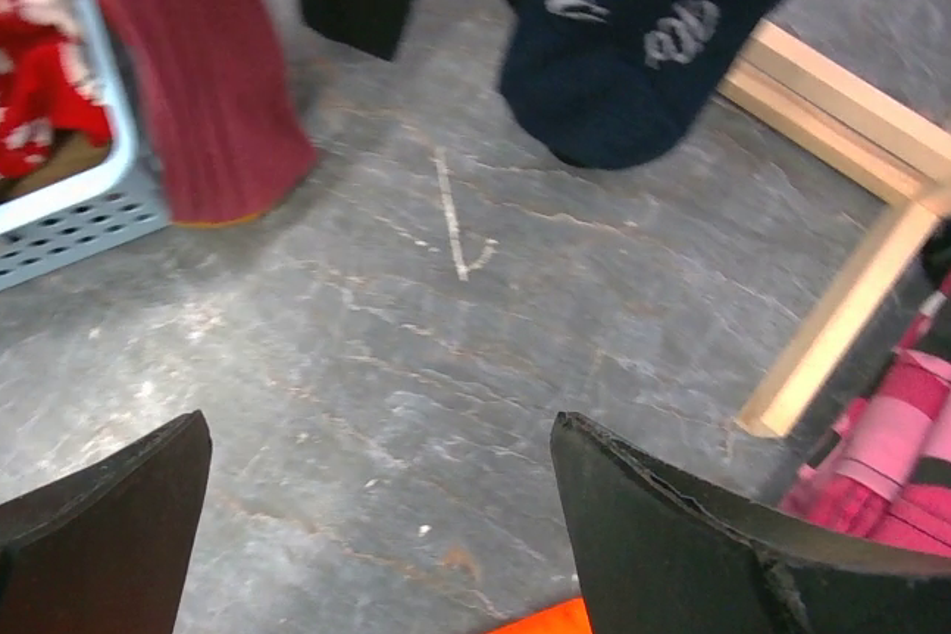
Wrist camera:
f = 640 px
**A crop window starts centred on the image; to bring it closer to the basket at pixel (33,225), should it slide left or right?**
Left.

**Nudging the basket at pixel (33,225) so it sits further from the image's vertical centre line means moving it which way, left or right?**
Left.

